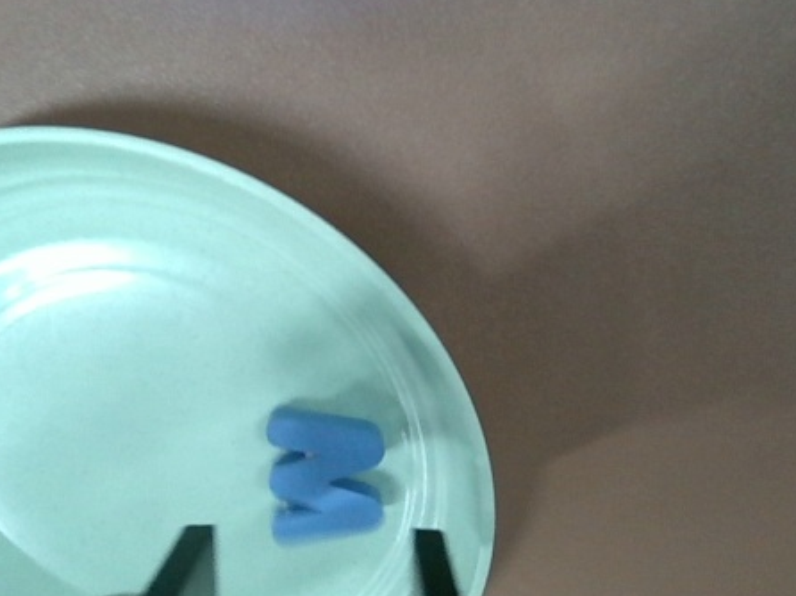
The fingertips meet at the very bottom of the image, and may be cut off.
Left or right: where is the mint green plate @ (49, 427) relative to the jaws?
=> Left
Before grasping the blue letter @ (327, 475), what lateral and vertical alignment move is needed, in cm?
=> Right by 0 cm, then up by 2 cm
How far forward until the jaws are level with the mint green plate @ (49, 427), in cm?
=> Approx. 4 cm
